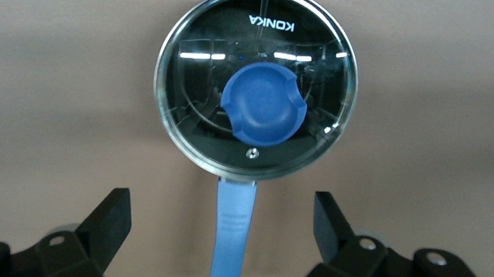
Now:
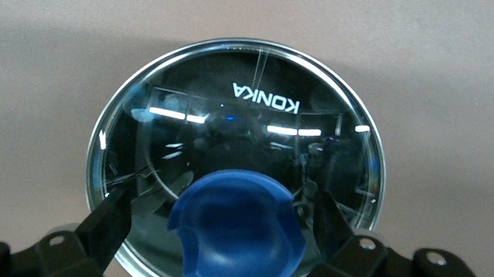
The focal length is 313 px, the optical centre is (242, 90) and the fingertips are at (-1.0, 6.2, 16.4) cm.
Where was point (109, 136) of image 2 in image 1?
[165, 78]
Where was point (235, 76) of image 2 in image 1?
[246, 15]
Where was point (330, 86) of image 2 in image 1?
[315, 14]
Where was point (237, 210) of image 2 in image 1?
[263, 90]
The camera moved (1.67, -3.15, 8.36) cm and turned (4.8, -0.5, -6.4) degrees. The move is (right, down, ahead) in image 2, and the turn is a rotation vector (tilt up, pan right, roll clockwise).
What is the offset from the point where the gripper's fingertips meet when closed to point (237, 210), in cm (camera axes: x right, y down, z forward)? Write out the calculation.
Match in image 1: (263, 90)
Lens distortion: small
With the camera's turn undone = (263, 90) rotated by (-4.8, 0.5, 6.4) degrees = (264, 119)
Parallax in y = 119 − 210 = -91 px
Pixels from centre = 119 − 90 = 29 px
Depth = (focal length × move down − pixels from centre × move ahead) / parallax = (313 × (-3.15) − 29 × 8.36) / (-91) = (-985.95 − 242.44) / (-91) = -1228.39 / (-91) = 13.5 cm
Right of the camera = (x − centre x) × depth / focal length = (237 − 242) × 13.5 / 313 = -0.2 cm
Down from the camera = (y − centre y) × depth / focal length = (210 − 90) × 13.5 / 313 = 5.2 cm
Offset = (right, down, depth) − fingertips = (-0.2, 5.2, 13.5) − (-1.0, 6.2, 16.4) = (0.8, -1.0, -2.9) cm
If I closed now, would that point be between the fingertips? maybe
